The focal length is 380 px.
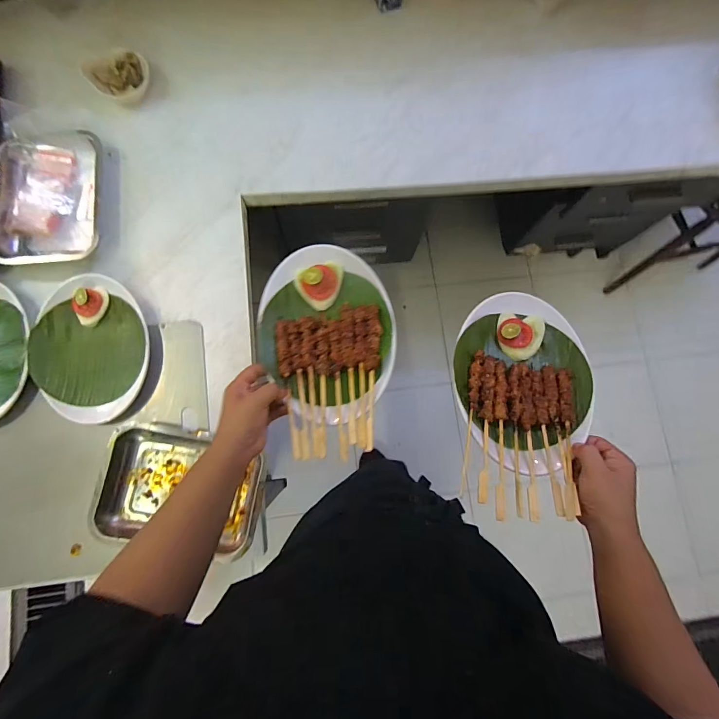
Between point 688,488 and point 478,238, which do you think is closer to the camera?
point 478,238

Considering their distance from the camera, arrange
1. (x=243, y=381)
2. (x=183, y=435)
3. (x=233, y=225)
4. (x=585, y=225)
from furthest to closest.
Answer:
(x=585, y=225)
(x=233, y=225)
(x=183, y=435)
(x=243, y=381)

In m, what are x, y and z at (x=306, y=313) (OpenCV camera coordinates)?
(-0.078, -0.067, 0.549)

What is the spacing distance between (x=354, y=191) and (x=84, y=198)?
1.672 ft

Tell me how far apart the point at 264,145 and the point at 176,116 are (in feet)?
0.595

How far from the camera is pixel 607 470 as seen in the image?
439mm

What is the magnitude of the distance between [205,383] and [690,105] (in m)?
1.126

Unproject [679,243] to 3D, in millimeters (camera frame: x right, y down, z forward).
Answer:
(1135, -412, 1336)

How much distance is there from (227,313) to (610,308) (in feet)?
4.989

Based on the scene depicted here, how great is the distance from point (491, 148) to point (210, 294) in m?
0.632

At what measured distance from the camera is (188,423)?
0.653 meters

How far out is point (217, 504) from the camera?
427 millimetres

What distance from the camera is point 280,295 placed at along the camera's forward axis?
0.553 metres

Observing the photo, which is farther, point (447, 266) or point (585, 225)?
point (447, 266)

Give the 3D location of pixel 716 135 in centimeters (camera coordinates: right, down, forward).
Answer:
(74.6, -46.8, 78.7)

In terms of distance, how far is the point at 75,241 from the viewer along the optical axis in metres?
0.702

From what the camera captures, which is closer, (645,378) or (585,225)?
(585,225)

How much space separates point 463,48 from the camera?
768 millimetres

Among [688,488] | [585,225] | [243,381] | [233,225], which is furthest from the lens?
[688,488]

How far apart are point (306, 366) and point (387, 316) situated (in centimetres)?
13.1

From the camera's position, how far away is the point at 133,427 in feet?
2.030

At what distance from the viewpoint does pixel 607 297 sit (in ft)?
4.993

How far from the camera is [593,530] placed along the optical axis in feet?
1.445
